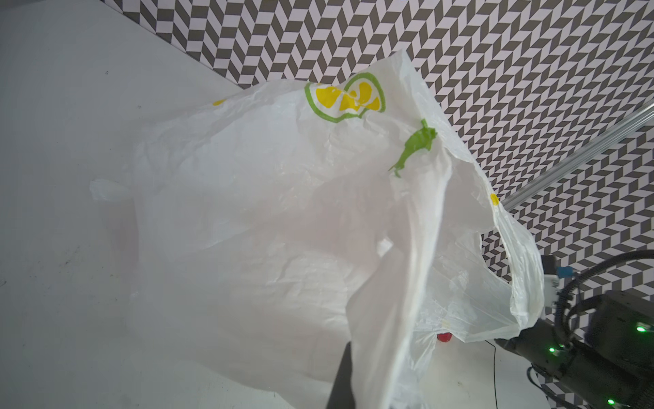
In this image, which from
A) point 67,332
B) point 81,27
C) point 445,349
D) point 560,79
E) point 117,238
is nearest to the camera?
point 67,332

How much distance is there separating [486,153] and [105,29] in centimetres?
85.7

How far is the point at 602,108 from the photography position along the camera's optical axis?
593 millimetres

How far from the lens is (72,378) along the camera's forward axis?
0.501 feet

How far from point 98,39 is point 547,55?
80.6 centimetres

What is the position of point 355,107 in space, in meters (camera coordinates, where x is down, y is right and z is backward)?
(-0.063, 0.016, -0.164)

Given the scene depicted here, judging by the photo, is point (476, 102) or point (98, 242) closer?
point (98, 242)

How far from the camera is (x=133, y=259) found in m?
0.202

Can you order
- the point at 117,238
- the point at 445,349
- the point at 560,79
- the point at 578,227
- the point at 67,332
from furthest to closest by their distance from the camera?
the point at 578,227
the point at 560,79
the point at 445,349
the point at 117,238
the point at 67,332

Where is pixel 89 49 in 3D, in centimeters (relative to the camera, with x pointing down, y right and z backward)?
(-18.1, -31.1, -29.1)

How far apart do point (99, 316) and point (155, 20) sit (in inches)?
17.10

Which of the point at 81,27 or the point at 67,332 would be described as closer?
the point at 67,332

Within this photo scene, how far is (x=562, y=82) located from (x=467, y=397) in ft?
2.183

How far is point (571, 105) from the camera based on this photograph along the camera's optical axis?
585 mm

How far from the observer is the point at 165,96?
32.1cm

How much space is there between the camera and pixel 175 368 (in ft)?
0.603

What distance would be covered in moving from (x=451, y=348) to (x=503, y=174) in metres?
0.590

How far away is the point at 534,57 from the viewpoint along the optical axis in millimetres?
492

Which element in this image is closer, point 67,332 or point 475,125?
point 67,332

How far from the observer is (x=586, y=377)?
0.891 feet

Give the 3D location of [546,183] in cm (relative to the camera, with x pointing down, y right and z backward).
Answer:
(-5.4, 71.5, -76.3)

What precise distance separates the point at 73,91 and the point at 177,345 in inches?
10.97

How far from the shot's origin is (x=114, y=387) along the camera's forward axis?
0.529 feet
